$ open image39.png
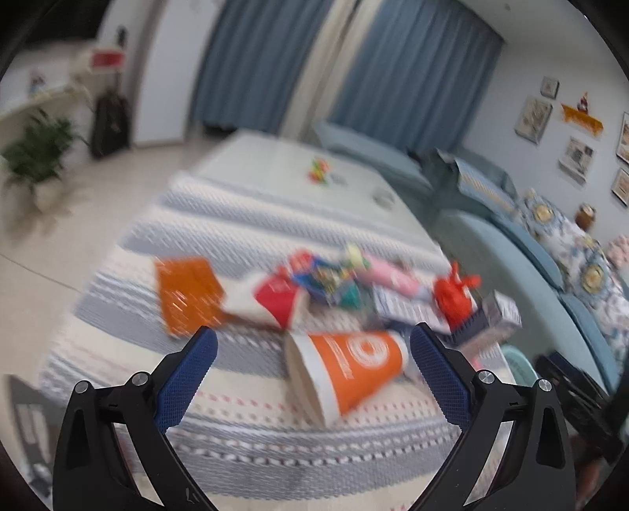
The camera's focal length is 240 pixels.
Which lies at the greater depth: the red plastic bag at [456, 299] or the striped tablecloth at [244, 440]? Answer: The red plastic bag.
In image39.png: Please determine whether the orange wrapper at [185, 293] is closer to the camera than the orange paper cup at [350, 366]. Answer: No.
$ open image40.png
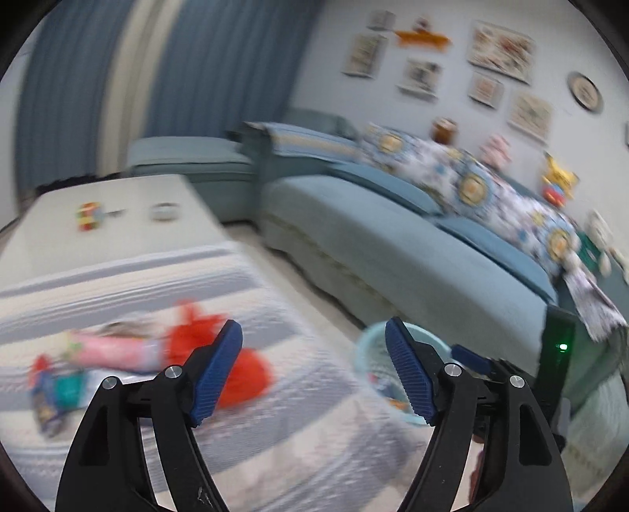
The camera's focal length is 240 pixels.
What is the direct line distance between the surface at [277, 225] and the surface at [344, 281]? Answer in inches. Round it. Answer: Approximately 19 in.
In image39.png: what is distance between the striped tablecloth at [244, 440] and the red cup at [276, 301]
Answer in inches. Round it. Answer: Approximately 6 in.
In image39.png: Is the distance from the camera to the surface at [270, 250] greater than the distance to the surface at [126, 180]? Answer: No.
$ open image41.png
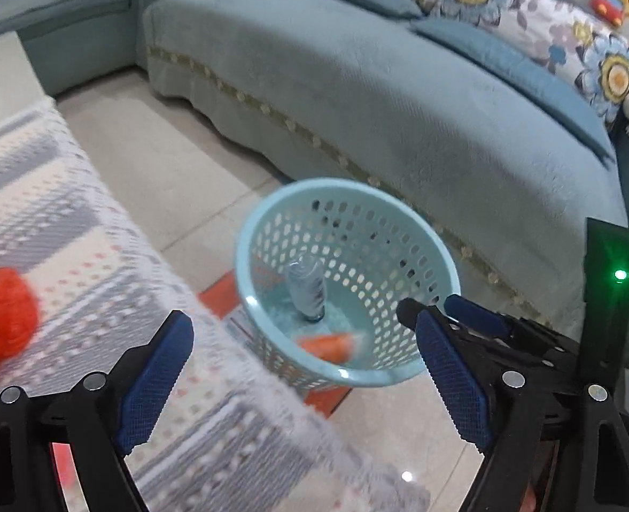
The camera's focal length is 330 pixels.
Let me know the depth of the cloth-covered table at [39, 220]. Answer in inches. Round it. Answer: Approximately 8 in.
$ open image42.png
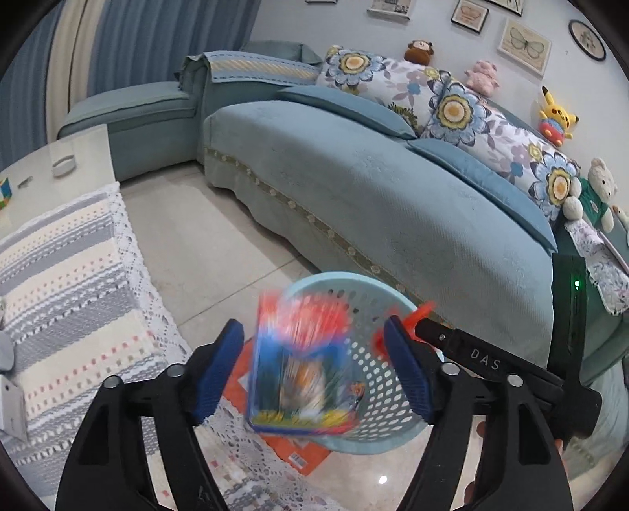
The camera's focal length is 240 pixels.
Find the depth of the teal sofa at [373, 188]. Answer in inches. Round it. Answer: Approximately 22 in.
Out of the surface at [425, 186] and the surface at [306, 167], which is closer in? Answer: The surface at [425, 186].
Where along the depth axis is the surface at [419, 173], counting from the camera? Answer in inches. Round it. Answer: Approximately 24 in.
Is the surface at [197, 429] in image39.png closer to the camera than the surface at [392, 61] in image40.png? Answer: Yes.
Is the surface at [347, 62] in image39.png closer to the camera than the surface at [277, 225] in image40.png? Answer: No.
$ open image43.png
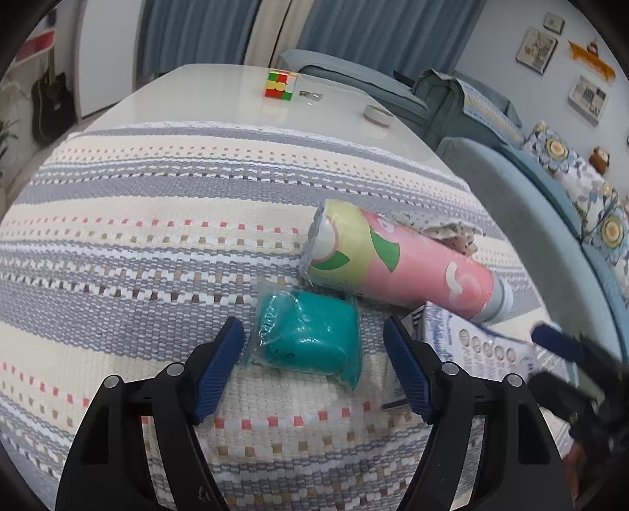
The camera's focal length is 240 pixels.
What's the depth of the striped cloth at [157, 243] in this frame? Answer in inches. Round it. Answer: Approximately 5 in.
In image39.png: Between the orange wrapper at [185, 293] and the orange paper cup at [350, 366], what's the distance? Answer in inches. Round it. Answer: Approximately 8 in.
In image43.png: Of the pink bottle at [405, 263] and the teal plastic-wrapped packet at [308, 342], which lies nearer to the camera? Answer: The teal plastic-wrapped packet.
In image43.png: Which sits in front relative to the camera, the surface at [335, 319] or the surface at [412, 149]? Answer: The surface at [335, 319].
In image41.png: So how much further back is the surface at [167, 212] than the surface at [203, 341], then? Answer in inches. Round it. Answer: Approximately 21 in.
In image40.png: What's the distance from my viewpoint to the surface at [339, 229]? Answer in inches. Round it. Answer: Approximately 37 in.
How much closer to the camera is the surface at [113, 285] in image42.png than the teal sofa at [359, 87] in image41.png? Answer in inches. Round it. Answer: 15 in.
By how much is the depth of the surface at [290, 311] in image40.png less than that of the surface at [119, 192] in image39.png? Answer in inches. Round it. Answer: 22 in.
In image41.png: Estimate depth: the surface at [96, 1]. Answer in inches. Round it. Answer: Approximately 27 in.
